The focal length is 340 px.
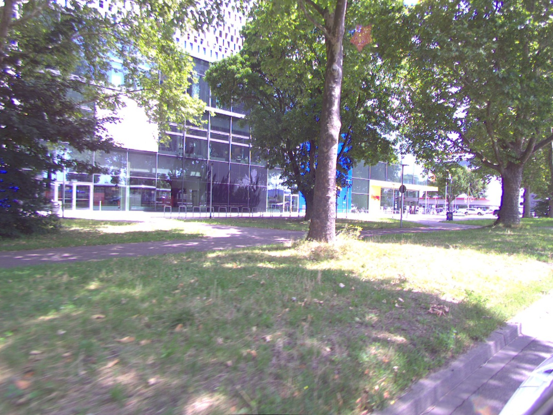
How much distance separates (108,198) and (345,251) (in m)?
63.4

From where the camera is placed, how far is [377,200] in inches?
2221

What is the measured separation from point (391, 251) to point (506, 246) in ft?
15.1

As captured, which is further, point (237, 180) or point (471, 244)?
point (237, 180)

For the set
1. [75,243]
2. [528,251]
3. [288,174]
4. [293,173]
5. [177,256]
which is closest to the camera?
[177,256]

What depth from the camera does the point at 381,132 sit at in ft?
108

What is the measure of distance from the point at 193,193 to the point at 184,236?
3118cm

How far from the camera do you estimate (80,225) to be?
17.6 metres

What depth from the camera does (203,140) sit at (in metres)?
40.4

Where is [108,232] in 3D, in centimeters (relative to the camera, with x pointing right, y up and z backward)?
(-748, -109, -1505)

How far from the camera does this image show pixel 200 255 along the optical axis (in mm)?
8061

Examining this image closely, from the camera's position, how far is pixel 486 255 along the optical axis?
9.04 m

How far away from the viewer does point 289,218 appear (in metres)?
30.3

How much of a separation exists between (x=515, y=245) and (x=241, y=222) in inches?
655

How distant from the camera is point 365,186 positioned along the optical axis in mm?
78833

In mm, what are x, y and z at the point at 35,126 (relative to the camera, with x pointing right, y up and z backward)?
(-8636, 2799, -12009)

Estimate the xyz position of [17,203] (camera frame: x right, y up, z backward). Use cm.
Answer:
(-1032, 15, -1338)

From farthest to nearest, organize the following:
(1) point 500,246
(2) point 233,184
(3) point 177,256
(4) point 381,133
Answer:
(2) point 233,184
(4) point 381,133
(1) point 500,246
(3) point 177,256

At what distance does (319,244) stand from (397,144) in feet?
91.6

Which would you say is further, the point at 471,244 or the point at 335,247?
the point at 471,244

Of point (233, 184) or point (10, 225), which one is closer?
point (10, 225)

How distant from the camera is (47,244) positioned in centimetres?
1104

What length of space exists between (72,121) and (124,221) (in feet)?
23.5
